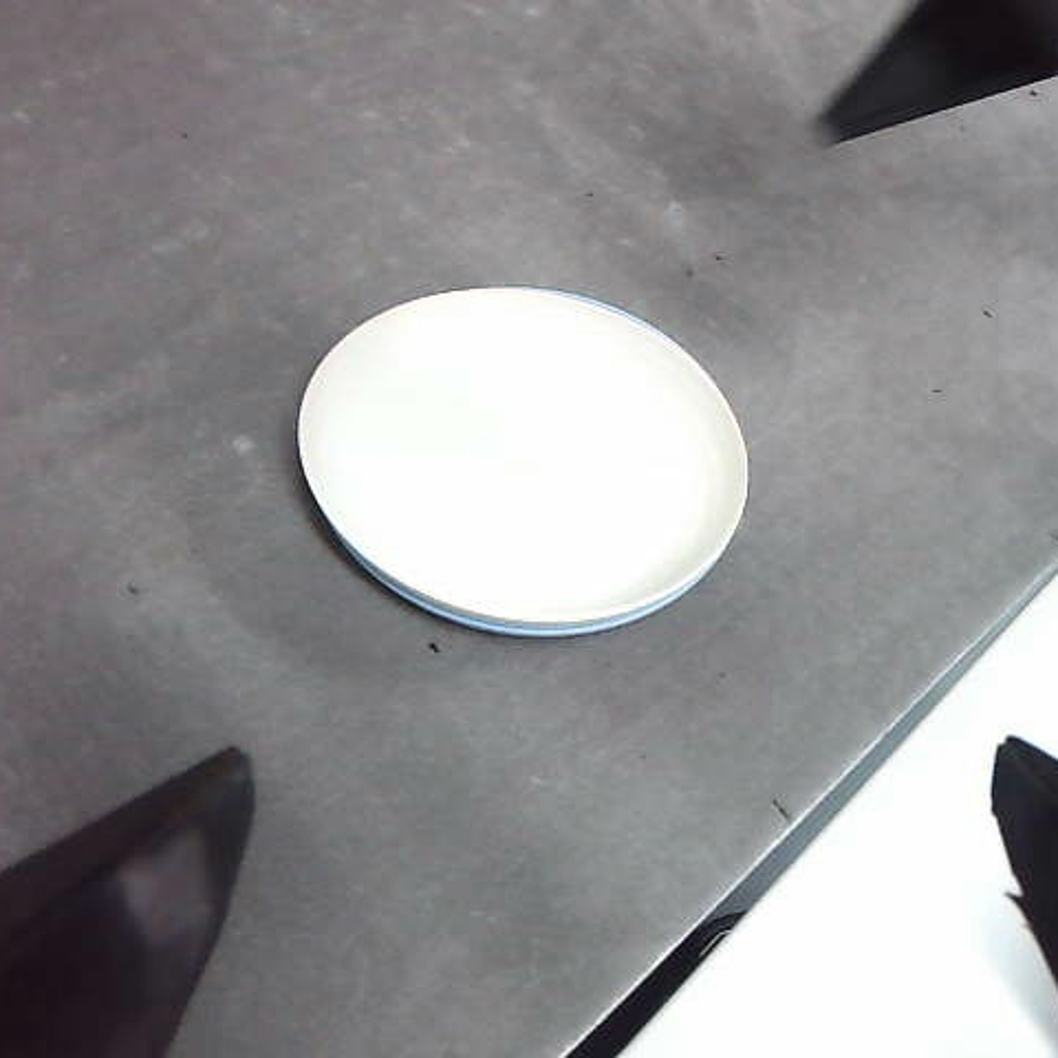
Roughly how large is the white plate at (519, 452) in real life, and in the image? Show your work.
Physical size ≈ 20.6 cm
Edge pixels: (303, 461), (746, 461)
Size in the image = 746 − 303 = 443 px
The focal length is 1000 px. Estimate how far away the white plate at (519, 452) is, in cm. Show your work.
Depth = focal length × physical size / size in the image = 1000 × 20.6 / 443 = 46.5 cm
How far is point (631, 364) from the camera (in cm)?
51.6
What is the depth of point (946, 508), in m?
0.513
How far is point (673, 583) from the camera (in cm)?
44.4
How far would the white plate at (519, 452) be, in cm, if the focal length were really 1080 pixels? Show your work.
Depth = focal length × physical size / size in the image = 1080 × 20.6 / 443 = 50.2 cm
